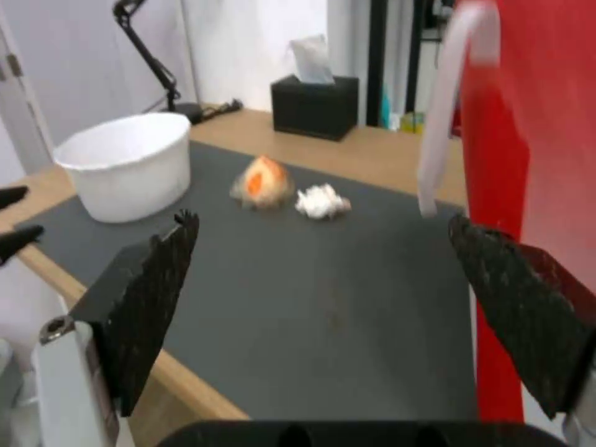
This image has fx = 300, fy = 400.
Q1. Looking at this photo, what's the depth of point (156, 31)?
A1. 105.7 centimetres

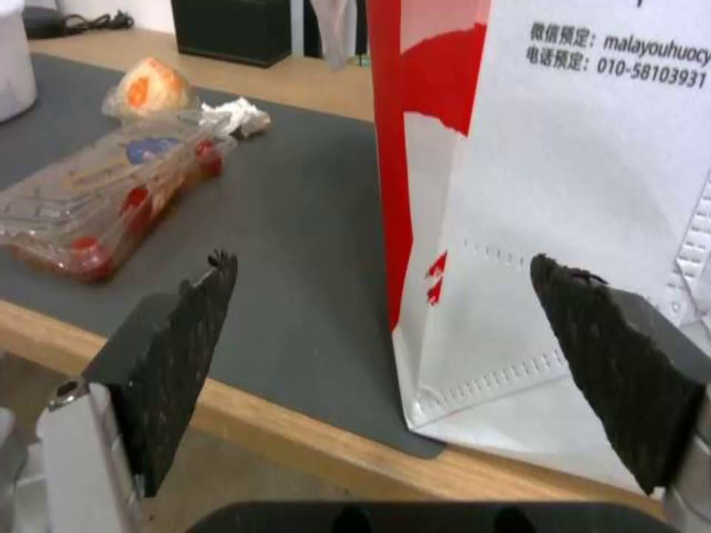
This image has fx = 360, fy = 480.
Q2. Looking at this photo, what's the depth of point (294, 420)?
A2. 21.7 centimetres

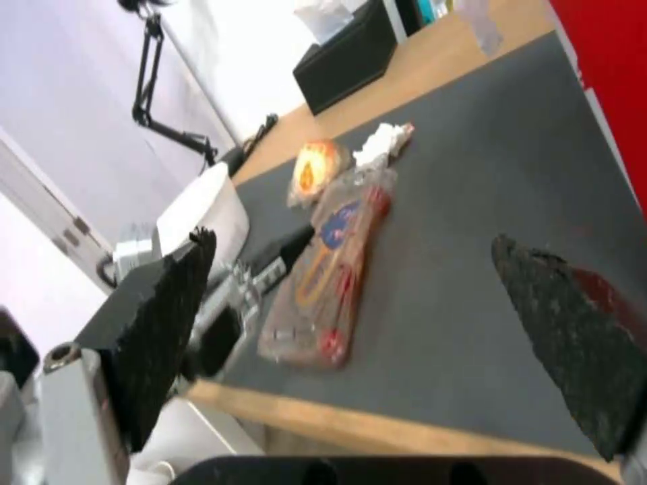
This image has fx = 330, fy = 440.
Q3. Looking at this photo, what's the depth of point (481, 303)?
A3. 25.9 centimetres

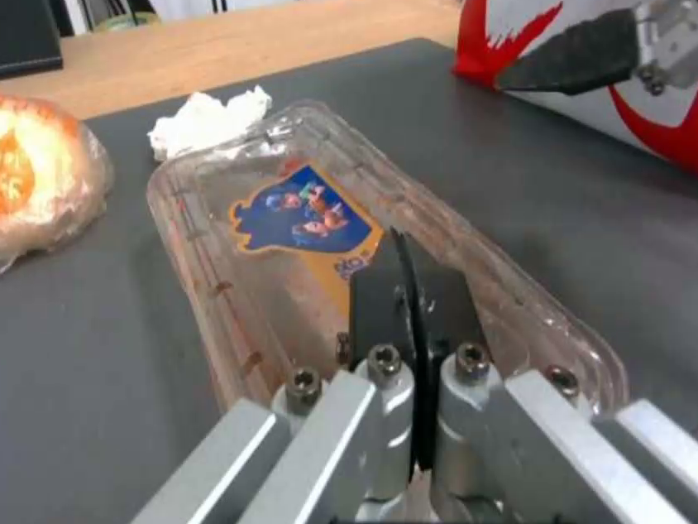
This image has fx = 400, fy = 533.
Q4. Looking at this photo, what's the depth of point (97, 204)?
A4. 24.2 centimetres

